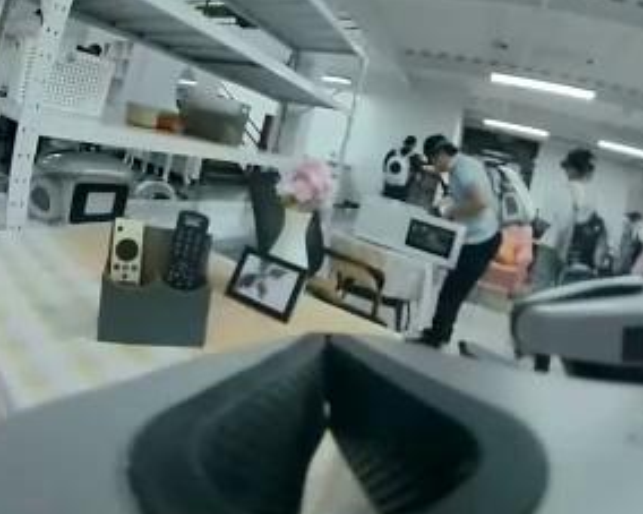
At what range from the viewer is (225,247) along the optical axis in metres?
1.438

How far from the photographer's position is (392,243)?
6.514ft

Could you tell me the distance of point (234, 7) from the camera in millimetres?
1630

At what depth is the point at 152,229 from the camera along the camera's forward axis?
1.630 feet

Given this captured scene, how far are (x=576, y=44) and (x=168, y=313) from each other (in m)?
4.316

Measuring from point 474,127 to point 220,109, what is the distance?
4.615 meters

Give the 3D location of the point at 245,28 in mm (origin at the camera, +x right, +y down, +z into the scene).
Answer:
(-1004, -2938, 3706)

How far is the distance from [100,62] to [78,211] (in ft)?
1.731

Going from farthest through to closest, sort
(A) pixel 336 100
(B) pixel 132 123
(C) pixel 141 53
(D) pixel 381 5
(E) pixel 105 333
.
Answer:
(C) pixel 141 53 → (D) pixel 381 5 → (A) pixel 336 100 → (B) pixel 132 123 → (E) pixel 105 333

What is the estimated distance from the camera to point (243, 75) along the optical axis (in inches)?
65.39

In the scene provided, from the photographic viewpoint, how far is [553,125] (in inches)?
177.11

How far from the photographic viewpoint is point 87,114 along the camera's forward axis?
97.3cm

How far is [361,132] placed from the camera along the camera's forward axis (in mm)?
5240

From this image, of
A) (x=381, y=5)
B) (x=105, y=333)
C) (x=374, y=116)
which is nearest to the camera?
(x=105, y=333)

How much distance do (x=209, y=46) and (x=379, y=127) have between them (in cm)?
434.6

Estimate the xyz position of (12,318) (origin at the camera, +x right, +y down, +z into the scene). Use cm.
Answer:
(-44.6, 11.6, 41.0)

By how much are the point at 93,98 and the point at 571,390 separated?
4.455ft

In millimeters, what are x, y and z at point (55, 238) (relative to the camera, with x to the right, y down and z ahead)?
(-618, -12, 684)

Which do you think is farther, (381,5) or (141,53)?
(141,53)

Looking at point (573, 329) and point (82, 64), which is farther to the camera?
point (82, 64)

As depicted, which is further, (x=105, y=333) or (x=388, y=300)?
(x=388, y=300)

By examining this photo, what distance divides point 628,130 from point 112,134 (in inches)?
247.91

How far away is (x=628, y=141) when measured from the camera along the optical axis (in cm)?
397.0
